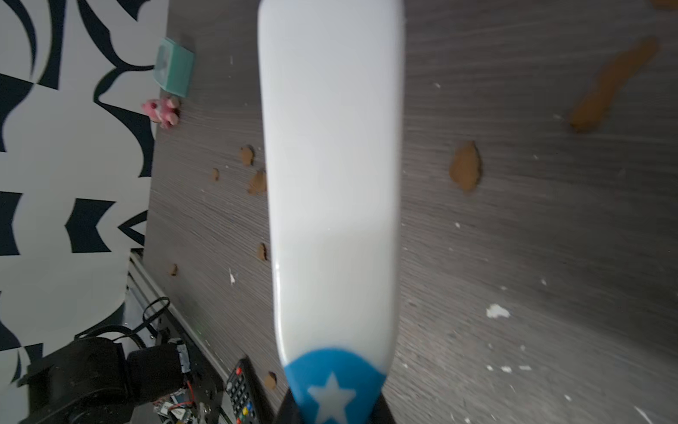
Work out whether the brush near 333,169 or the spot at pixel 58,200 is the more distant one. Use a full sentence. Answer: Between the brush near 333,169 and the spot at pixel 58,200, the one lying at greater depth is the spot at pixel 58,200.
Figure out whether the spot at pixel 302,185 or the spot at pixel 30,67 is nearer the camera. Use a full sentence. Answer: Between the spot at pixel 30,67 and the spot at pixel 302,185, the lens is nearest to the spot at pixel 302,185.
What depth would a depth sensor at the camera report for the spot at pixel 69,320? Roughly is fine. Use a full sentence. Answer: From the lens, the spot at pixel 69,320 is about 54 centimetres away.
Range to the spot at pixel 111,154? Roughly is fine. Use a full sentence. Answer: The distance from the camera to the spot at pixel 111,154 comes out to 52 centimetres.
